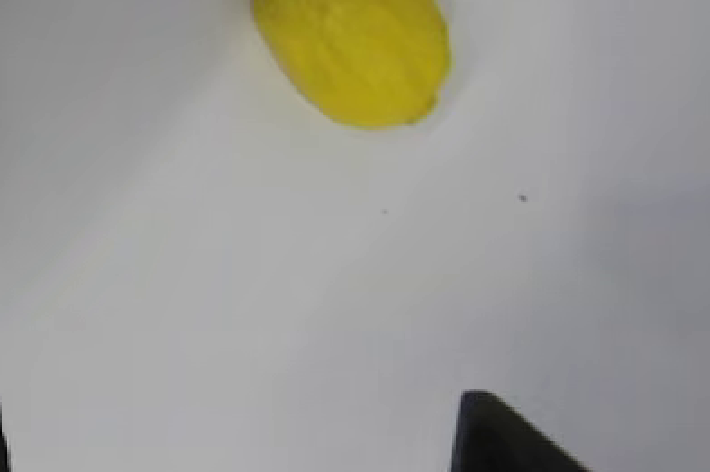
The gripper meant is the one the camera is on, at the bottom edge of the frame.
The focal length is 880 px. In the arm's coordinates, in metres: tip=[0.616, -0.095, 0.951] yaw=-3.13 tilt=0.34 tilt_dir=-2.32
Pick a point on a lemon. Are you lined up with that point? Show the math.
Lemon: pixel (352, 18)
Where the gripper would land: (96, 260)
Error right in the image ≈ 0.066 m
Error up in the image ≈ 0.069 m
Image right, in the arm's axes = (cos(yaw), sin(yaw)) = (cos(-3.13), sin(-3.13)) = (-1.000, -0.012)
Image up, in the arm's axes = (-sin(yaw), cos(yaw)) = (0.012, -1.000)
Move = error right × image right + error up × image up = 0.066 × (-1.000, -0.012) + 0.069 × (0.012, -1.000) = (-0.065, -0.070) m
Target = tip + move = (0.616, -0.095) + (-0.065, -0.070) = (0.551, -0.165) m
Distance to move = √((-0.065)² + (-0.070)²) = 0.096 m
Lined up (within 0.02 m)? 0.096 ≥ 0.02, so no
